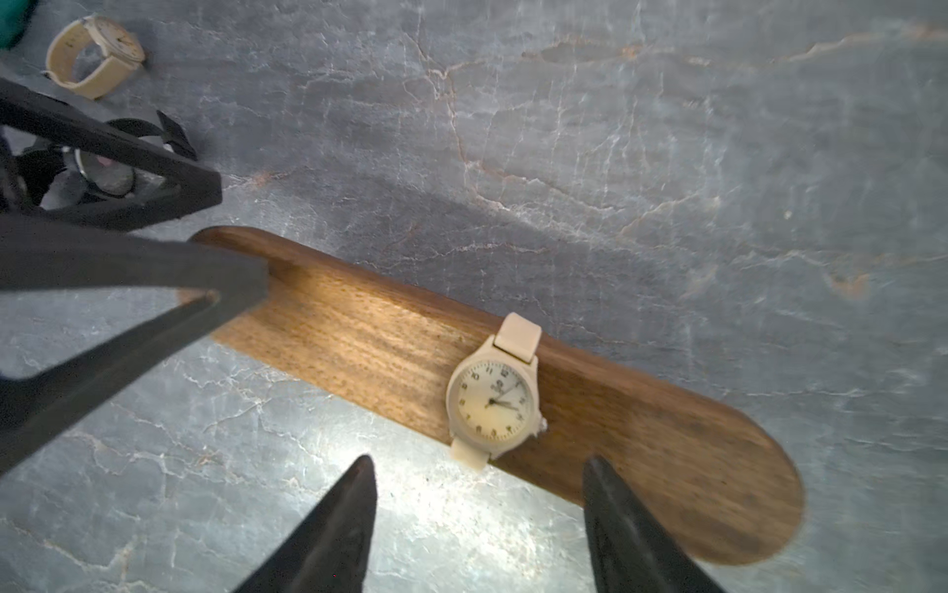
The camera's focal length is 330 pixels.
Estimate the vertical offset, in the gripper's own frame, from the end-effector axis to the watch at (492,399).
Moving 6mm up aligns it.
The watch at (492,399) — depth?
The camera is 114mm from the watch at (492,399).
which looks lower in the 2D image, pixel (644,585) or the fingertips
In the 2D image, pixel (644,585) appears lower than the fingertips.
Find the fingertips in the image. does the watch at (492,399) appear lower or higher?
The watch at (492,399) is higher in the image.
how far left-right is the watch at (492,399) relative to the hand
Around 5mm right.
